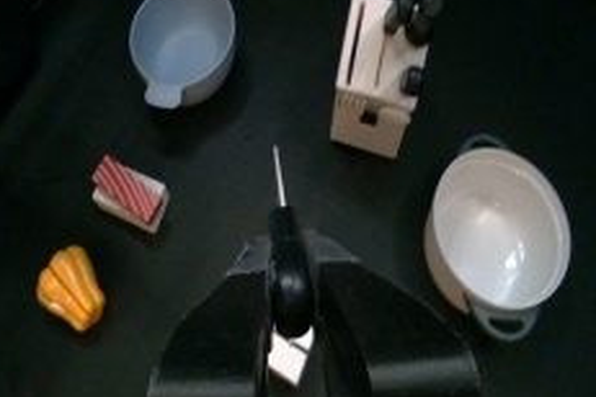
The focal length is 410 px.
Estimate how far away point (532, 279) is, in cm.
37.5
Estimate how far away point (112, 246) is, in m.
0.461
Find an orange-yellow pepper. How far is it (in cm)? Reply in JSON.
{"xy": [68, 284], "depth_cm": 40.9}
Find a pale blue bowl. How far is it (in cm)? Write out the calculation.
Location: (176, 37)
Edge pixels: (130, 55), (235, 20)
Span in pixels = √((235 - 130)² + (55 - 20)²) = 111 px
Actual span ≈ 12.8 cm
Depth = focal length · actual span / span in pixels = 410 · 12.8 / 111 = 47.3 cm
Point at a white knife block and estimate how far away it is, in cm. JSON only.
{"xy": [375, 78], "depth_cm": 36.8}
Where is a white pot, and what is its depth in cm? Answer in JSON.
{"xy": [499, 233], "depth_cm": 41.5}
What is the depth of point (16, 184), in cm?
49.9
